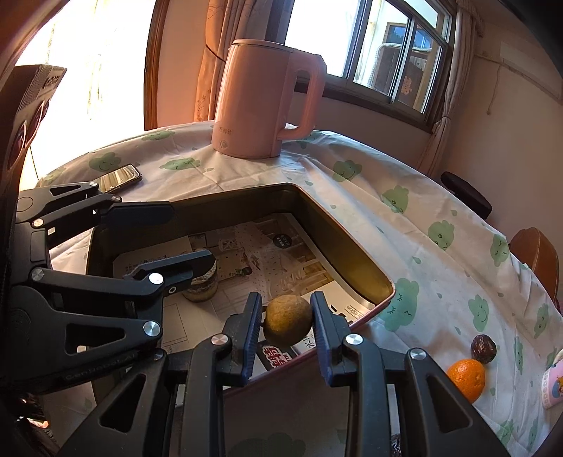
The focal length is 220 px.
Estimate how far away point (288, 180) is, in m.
0.31
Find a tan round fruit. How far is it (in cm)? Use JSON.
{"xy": [288, 319], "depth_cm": 9.9}
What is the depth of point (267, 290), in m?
0.17
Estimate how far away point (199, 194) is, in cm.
24.9
